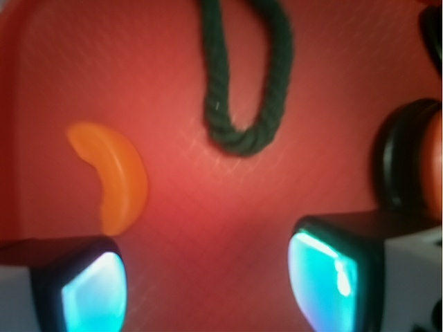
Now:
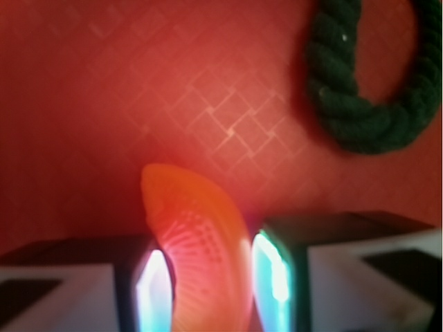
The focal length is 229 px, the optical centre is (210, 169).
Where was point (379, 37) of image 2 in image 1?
[252, 53]
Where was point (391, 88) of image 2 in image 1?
[265, 81]
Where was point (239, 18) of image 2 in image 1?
[167, 63]
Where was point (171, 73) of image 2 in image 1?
[136, 97]
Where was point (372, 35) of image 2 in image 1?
[247, 54]
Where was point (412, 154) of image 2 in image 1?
[290, 117]
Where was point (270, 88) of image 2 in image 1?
[188, 95]
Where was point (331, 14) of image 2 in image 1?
[212, 51]
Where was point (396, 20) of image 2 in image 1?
[264, 39]
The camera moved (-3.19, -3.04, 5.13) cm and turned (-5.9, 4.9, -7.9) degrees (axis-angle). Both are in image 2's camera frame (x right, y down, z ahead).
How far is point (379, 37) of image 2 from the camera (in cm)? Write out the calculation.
In image 1: (252, 53)
Lens distortion: too large to triangulate
Depth ≈ 6.7 cm
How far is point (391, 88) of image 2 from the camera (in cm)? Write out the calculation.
In image 1: (265, 81)
Lens distortion: too large to triangulate
Depth ≈ 6.9 cm
